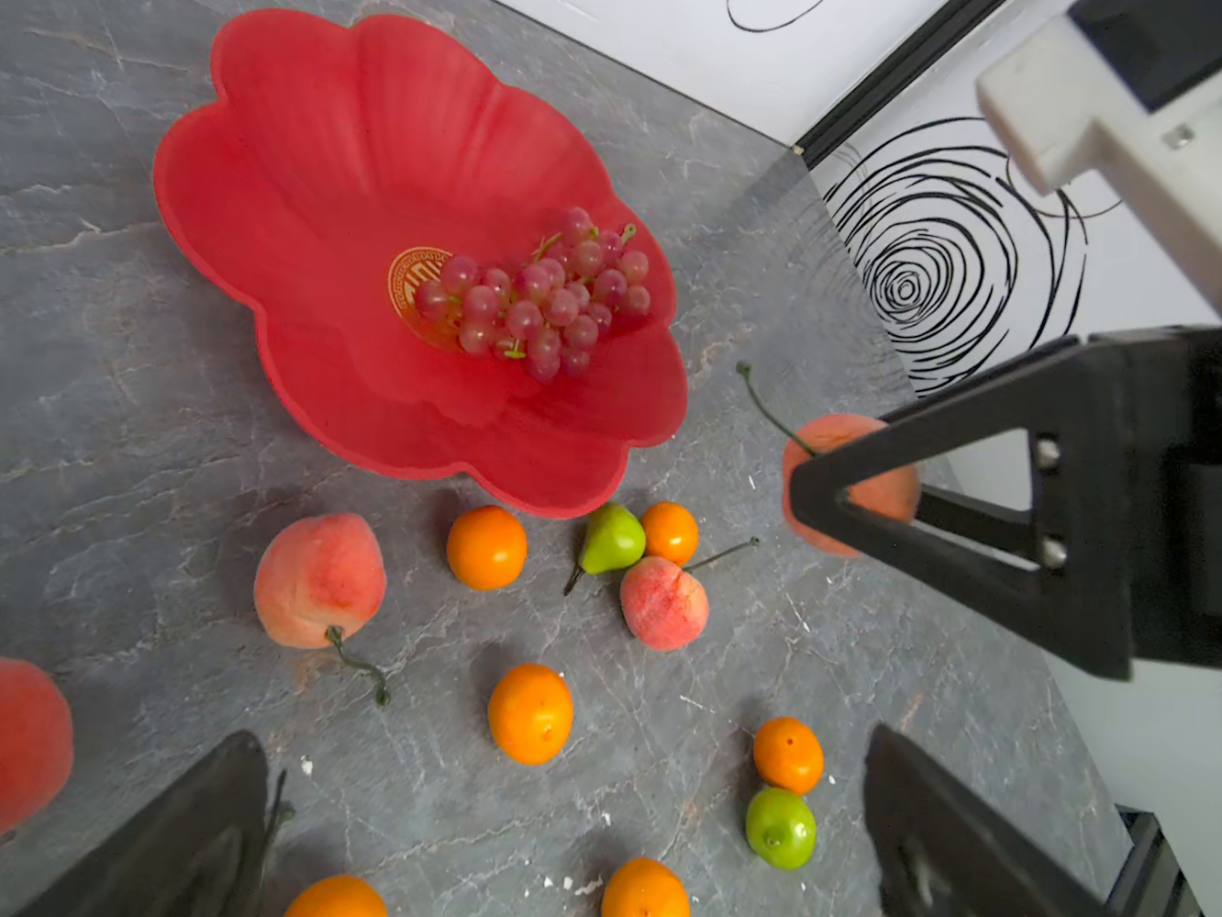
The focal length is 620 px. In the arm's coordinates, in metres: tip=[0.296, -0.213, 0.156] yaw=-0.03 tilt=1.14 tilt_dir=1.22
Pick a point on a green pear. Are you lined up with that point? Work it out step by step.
Green pear: pixel (779, 827)
Spot straight below the gripper: (293, 802)
Error right in the image: about 0.207 m
Error up in the image: about -0.008 m
Image right, in the arm's axes = (cos(yaw), sin(yaw)) = (cos(-0.03), sin(-0.03)) = (1.000, -0.030)
Image up, in the arm's axes = (-sin(yaw), cos(yaw)) = (0.030, 1.000)
Move = error right * image right + error up * image up = 0.207 * (1.000, -0.030) + (-0.008) * (0.030, 1.000) = (0.207, -0.014) m
Target = tip + move = (0.296, -0.213) + (0.207, -0.014) = (0.503, -0.227) m
Distance to move = sqrt(0.207^2 + (-0.014)^2) = 0.207 m
Lined up (within 0.02 m)? 0.207 >= 0.02, so no
